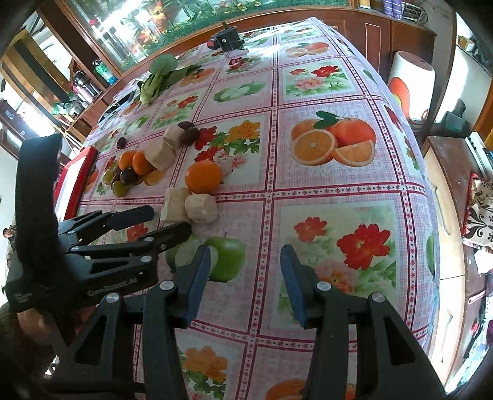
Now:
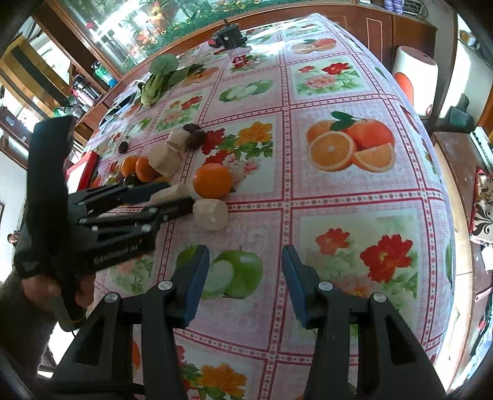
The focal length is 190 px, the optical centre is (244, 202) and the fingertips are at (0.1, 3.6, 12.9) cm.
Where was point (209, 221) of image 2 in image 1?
[200, 213]
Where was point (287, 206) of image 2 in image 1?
[269, 197]
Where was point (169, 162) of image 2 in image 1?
[164, 157]
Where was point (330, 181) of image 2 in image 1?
[310, 174]
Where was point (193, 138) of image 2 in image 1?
[187, 134]
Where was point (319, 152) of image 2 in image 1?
[302, 148]
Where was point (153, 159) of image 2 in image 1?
[150, 154]
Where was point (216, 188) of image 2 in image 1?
[206, 184]
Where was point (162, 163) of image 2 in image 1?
[158, 157]
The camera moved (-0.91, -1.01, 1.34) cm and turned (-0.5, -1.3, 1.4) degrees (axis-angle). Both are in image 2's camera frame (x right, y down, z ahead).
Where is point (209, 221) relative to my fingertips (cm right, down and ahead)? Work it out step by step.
In image 1: (200, 213)
Lens distortion: small
Corrected for the turn = (200, 213) rotated by (0.5, 1.3, -1.4) degrees = (205, 212)
Shift in y = 212 - 221 = -9 px, too small to triangulate
Depth ~ 15.4 cm
Right of the camera = (x - centre x) * depth / focal length = (209 - 244) * 15.4 / 190 = -2.8 cm
Down from the camera = (y - centre y) * depth / focal length = (221 - 202) * 15.4 / 190 = 1.5 cm
Offset = (right, down, depth) - fingertips = (-2.8, 1.5, 15.4) - (0.1, 3.6, 12.9) = (-2.9, -2.1, 2.5) cm
Is that point where the fingertips would close? no
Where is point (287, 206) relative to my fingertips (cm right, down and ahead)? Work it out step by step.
In image 1: (269, 197)
Lens distortion: small
Corrected for the turn = (269, 197) rotated by (0.5, 1.3, -1.4) degrees = (273, 195)
Shift in x = 273 - 287 = -14 px
Pixels from centre = 273 - 244 = 29 px
Depth = (focal length * move right - pixels from centre * move ahead) / shift = (190 * (-0.91) - 29 * 1.34) / (-14) = (-172.9 - 38.86) / (-14) = -211.76 / (-14) = 15.1 cm
Right of the camera = (x - centre x) * depth / focal length = (287 - 244) * 15.1 / 190 = 3.4 cm
Down from the camera = (y - centre y) * depth / focal length = (206 - 202) * 15.1 / 190 = 0.3 cm
Offset = (right, down, depth) - fingertips = (3.4, 0.3, 15.1) - (0.1, 3.6, 12.9) = (3.3, -3.3, 2.2) cm
Is that point where the fingertips would close? no
